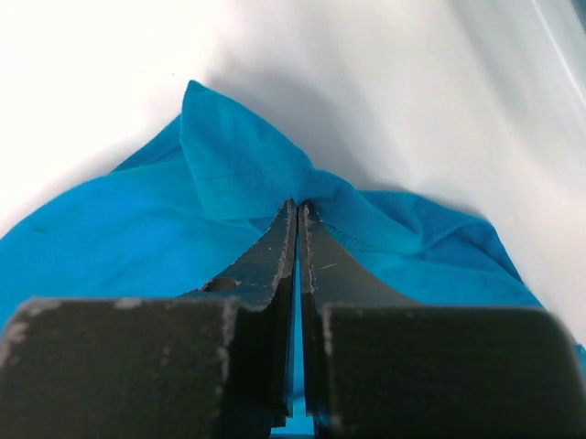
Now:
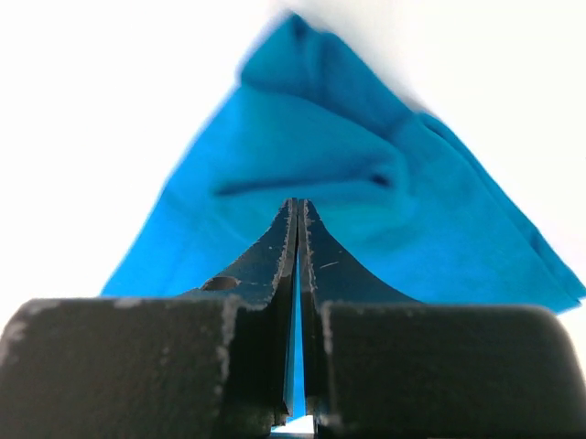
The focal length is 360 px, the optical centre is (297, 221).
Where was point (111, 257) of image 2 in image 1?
hidden
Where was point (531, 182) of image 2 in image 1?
out of view
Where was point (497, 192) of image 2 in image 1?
out of view
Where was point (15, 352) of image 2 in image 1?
on the gripper
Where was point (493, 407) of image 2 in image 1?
on the gripper
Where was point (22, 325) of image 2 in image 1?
on the gripper
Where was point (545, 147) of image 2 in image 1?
out of view
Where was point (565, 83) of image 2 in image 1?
out of view
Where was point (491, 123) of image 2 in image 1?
out of view
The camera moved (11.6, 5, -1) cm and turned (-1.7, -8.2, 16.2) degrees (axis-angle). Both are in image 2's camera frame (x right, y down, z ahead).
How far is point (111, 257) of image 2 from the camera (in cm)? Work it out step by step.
In image 1: hidden, so can't triangulate
Estimated depth ≈ 24.2 cm
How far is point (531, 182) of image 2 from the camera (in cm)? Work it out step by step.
In image 1: out of view, so can't triangulate
Estimated depth ≈ 15.0 cm
